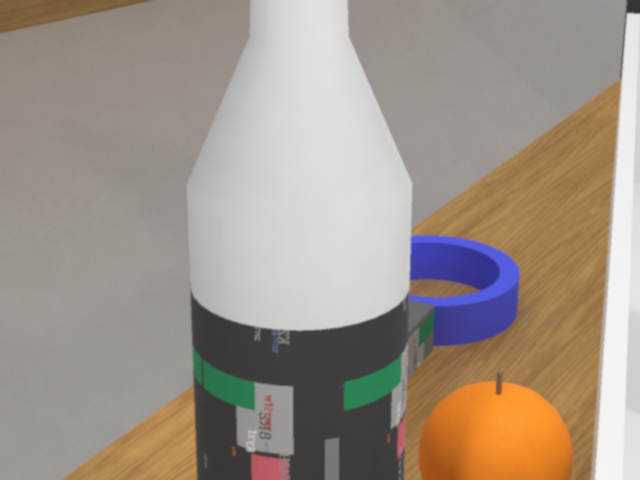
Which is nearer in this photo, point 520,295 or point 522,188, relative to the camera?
point 520,295

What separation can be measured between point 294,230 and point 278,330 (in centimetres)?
3.6

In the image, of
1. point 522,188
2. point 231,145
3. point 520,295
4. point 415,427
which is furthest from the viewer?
point 522,188

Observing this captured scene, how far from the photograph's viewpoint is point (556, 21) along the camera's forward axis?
4.267m

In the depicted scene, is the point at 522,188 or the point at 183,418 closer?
the point at 183,418

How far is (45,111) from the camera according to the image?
11.398ft

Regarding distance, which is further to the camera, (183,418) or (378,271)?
(183,418)

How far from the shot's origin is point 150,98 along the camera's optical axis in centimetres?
357.0

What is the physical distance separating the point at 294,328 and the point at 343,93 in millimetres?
77

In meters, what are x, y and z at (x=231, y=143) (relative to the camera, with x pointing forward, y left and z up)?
(0.464, 0.028, 0.031)

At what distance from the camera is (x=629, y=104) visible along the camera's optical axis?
0.788 metres

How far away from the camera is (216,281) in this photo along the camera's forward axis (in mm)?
475

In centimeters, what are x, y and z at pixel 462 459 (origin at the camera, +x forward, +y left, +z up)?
(59.8, -5.9, -9.0)

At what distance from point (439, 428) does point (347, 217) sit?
0.179 metres

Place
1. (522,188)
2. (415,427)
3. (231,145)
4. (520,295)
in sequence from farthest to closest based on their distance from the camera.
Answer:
(522,188) > (520,295) > (415,427) > (231,145)

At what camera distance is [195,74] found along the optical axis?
148.03 inches

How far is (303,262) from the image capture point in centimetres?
46.0

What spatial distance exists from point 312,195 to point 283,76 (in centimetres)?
3.8

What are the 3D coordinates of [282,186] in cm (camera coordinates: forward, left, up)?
(45.6, 1.2, 1.7)

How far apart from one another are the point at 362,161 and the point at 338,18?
46 mm

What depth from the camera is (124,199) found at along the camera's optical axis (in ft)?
9.669

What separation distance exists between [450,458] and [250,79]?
21.2 centimetres

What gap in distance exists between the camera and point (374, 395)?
19.28 inches
